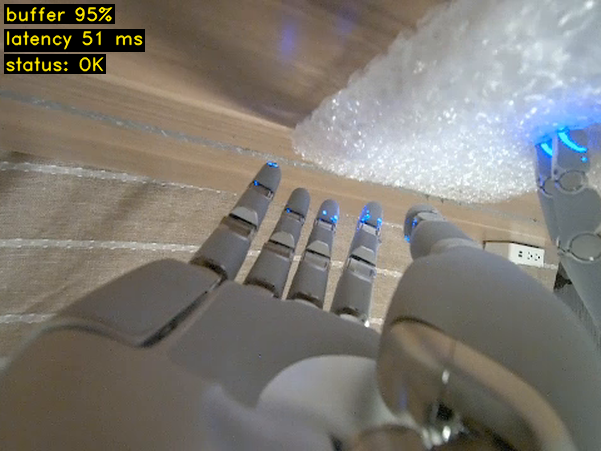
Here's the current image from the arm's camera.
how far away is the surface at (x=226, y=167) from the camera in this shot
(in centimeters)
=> Around 36cm.
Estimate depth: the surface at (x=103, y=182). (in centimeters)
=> 50cm, roughly.
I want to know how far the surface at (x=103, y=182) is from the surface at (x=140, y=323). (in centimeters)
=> Around 54cm, point to point.
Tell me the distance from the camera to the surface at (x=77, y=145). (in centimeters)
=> I'd say 37cm.
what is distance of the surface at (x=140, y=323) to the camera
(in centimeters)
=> The camera is 6cm from the surface at (x=140, y=323).
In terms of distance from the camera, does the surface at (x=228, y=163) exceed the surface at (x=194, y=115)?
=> Yes
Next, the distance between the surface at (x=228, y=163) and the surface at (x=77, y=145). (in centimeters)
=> Roughly 19cm.
